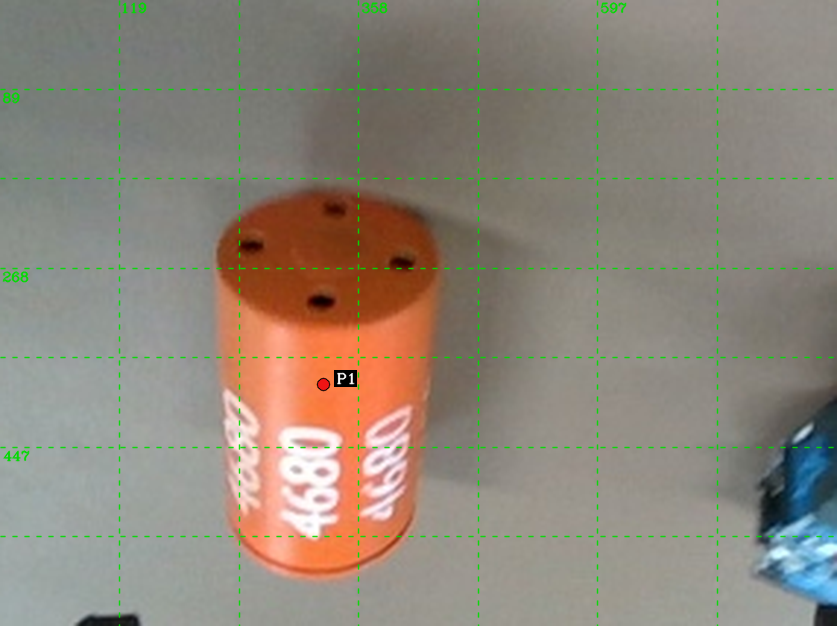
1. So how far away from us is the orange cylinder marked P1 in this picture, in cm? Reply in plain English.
That's 23.0 cm.
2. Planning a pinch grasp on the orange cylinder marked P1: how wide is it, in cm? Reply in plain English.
4.4 cm
